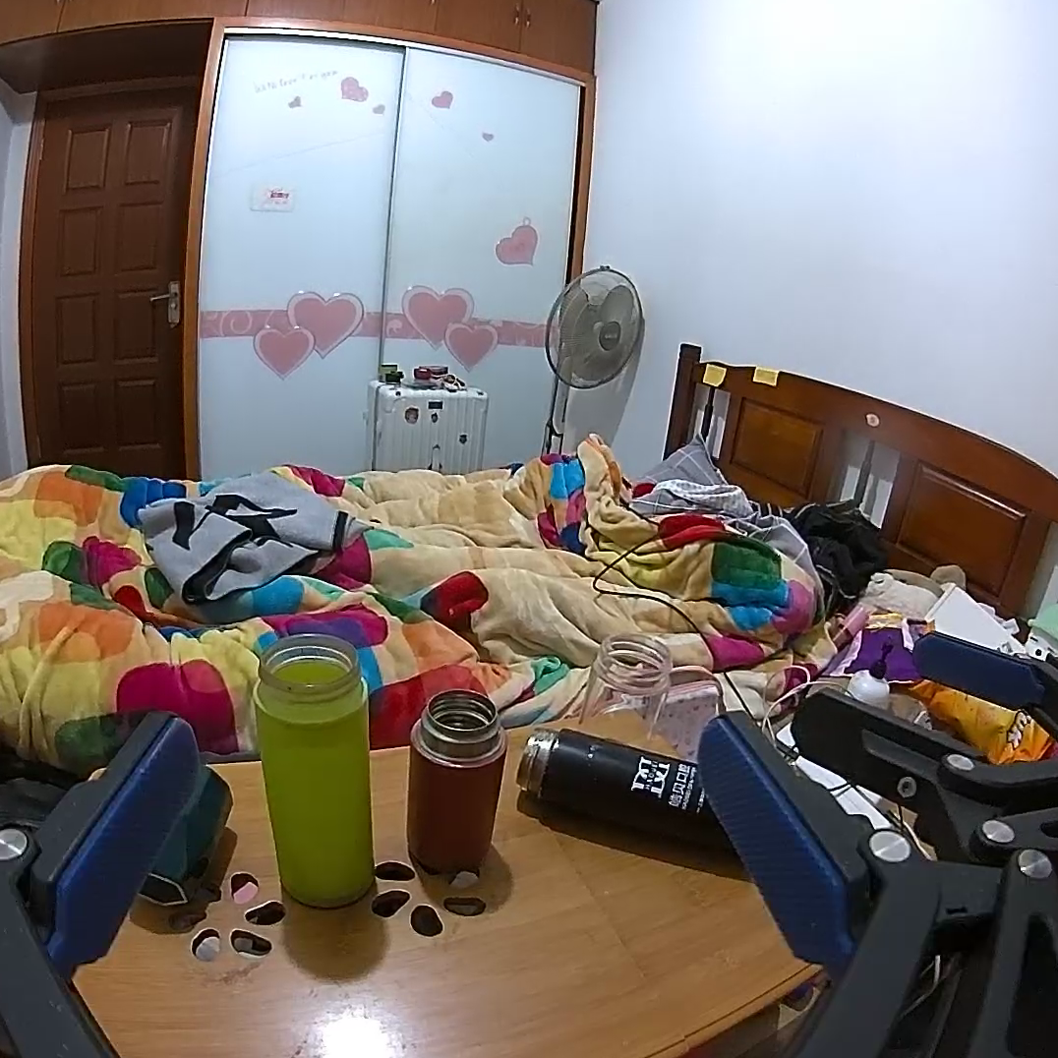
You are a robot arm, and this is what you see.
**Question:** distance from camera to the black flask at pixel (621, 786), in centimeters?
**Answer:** about 40.7 cm

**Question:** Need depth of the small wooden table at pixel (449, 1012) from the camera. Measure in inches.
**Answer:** about 10.8 in

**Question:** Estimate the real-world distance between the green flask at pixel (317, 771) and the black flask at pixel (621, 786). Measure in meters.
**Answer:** about 0.230 m

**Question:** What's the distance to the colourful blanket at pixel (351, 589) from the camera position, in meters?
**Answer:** about 0.866 m

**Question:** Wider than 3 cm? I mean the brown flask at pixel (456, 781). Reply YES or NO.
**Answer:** YES

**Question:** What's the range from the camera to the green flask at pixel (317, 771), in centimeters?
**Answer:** about 30.2 cm

